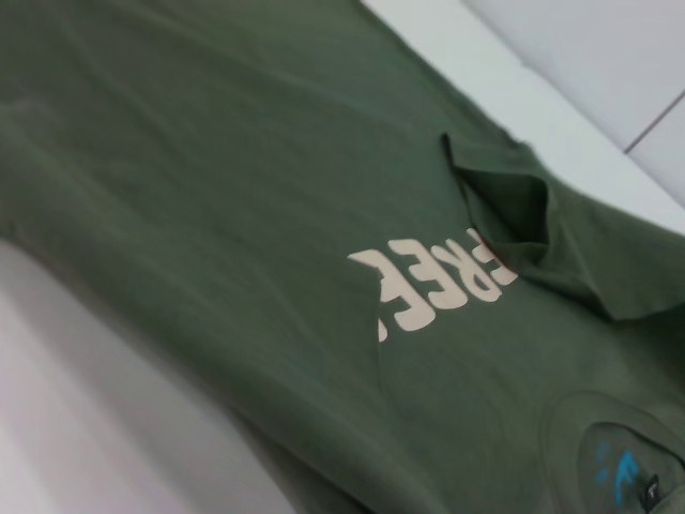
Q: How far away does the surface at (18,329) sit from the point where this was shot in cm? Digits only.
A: 21.4
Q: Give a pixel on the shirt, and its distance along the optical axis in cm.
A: (236,192), 33.1 centimeters
